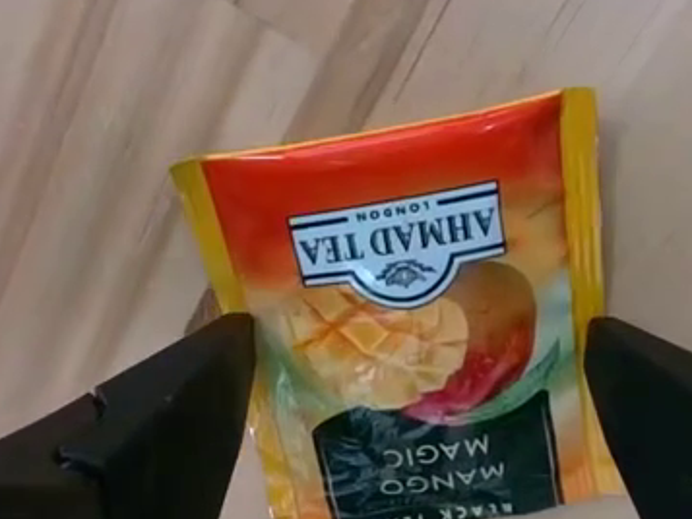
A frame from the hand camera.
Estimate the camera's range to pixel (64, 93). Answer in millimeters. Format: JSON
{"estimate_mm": 89}
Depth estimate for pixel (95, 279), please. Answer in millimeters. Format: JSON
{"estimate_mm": 99}
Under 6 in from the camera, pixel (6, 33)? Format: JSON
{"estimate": true}
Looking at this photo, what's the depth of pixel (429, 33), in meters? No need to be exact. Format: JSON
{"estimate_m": 0.09}
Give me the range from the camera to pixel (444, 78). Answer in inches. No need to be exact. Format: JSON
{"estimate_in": 3}
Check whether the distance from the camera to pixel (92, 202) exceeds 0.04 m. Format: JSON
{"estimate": true}
